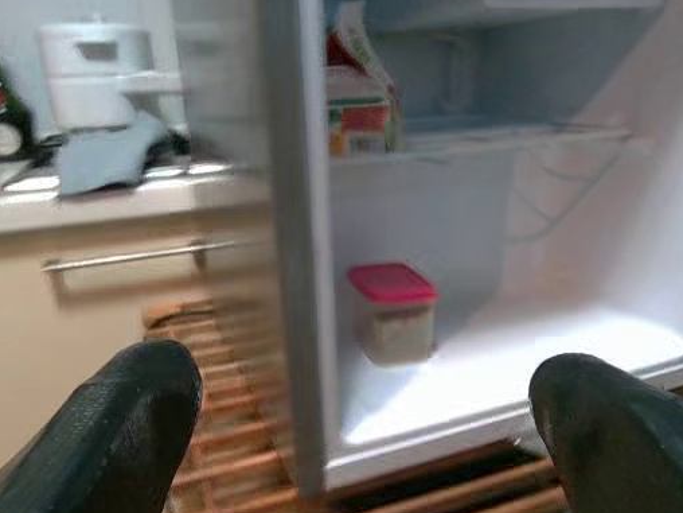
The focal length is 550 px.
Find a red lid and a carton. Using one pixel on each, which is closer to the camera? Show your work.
Red lid: pixel (393, 282), depth ≈ 50.1 cm
Carton: pixel (356, 101), depth ≈ 42.1 cm
Depths: 42.1 < 50.1
Answer: carton
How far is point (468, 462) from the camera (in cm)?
45.5
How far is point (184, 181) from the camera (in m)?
0.711
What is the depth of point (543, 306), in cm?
58.5
